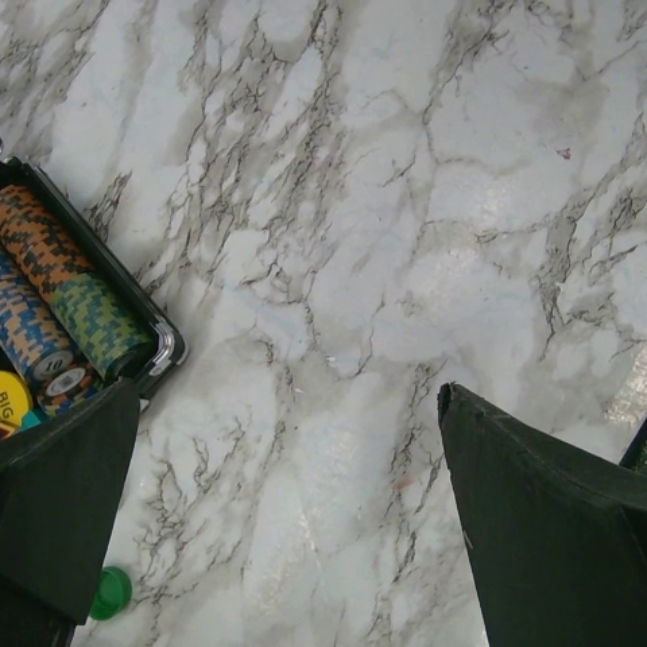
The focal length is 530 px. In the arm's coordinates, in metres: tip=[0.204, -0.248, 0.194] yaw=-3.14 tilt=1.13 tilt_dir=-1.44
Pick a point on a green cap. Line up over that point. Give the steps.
Green cap: at (113, 587)
Where the gripper would land: (377, 428)
Error right in the picture ≈ -0.171 m
Error up in the picture ≈ -0.097 m
Picture right, in the arm's axes = (cos(yaw), sin(yaw)) = (cos(-3.14), sin(-3.14)) = (-1.000, -0.002)
Picture up, in the arm's axes = (-sin(yaw), cos(yaw)) = (0.002, -1.000)
Move = error right × picture right + error up × picture up = -0.171 × (-1.000, -0.002) + (-0.097) × (0.002, -1.000) = (0.171, 0.097) m
New position = tip + move = (0.204, -0.248) + (0.171, 0.097) = (0.375, -0.151) m
Length of the move = √(0.171² + 0.097²) = 0.197 m
Lined up before the move (within 0.02 m)? 0.197 ≥ 0.02, so no
